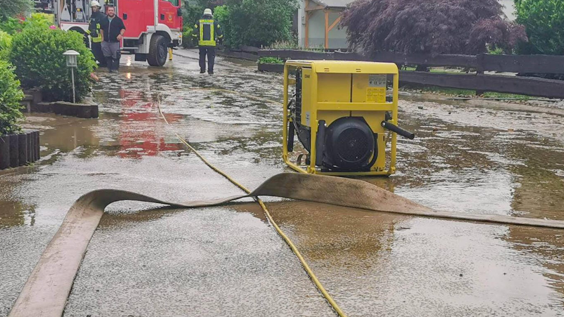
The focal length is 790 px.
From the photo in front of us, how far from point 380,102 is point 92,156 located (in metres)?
3.45

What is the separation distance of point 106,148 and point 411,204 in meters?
4.67

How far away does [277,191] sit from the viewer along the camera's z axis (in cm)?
680

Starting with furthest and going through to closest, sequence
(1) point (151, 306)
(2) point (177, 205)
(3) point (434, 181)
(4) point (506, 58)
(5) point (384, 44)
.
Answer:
(5) point (384, 44)
(4) point (506, 58)
(3) point (434, 181)
(2) point (177, 205)
(1) point (151, 306)

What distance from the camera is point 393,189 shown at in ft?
24.2

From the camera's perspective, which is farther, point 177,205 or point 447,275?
point 177,205

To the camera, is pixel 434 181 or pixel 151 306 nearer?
pixel 151 306

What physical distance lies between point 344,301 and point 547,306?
1.06 meters

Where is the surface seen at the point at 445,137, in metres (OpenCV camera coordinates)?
(2.29, -0.29, 10.96)

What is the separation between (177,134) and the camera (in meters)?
11.1

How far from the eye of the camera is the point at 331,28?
130 ft

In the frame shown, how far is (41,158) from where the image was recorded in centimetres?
893

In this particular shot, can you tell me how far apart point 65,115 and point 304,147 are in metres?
5.72

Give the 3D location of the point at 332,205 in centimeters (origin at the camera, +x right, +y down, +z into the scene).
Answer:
(42, 39, 655)

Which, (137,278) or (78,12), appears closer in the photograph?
(137,278)

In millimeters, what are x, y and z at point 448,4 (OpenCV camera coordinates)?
(4274, -3966, 20021)

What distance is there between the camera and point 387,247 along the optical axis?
17.2 feet

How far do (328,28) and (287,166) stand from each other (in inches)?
1324

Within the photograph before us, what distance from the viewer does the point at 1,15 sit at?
17.2 meters

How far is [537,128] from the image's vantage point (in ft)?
39.4

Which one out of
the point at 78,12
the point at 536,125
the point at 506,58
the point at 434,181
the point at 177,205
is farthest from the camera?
the point at 78,12

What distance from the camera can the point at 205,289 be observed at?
4391 mm

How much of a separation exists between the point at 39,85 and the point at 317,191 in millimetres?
8197
